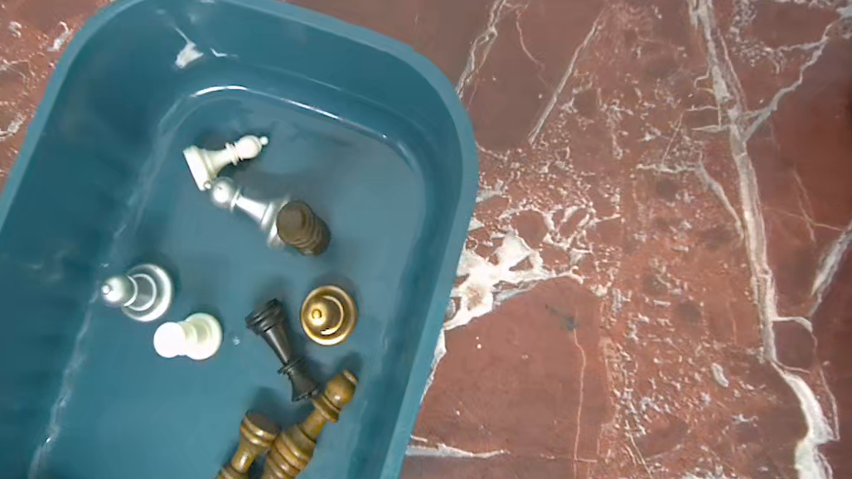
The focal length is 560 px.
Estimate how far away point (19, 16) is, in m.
0.291
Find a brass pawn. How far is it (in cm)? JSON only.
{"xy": [289, 456], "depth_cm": 23.4}
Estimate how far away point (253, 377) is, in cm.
25.4
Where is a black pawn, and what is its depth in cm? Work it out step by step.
Pixel: (267, 321)
Opposite edges: (260, 307), (313, 396)
Apparent size = sqrt((313 - 260)^2 + (396 - 307)^2) = 104 px
Physical size ≈ 4.3 cm
Depth = focal length * physical size / apparent size = 560 * 4.3 / 104 = 23.2 cm
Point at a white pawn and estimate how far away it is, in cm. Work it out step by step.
Pixel: (190, 336)
Opposite edges: (154, 336), (222, 336)
Apparent size = 222 - 154 = 68 px
Physical size ≈ 2.9 cm
Depth = focal length * physical size / apparent size = 560 * 2.9 / 68 = 23.9 cm
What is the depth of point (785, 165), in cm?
25.9
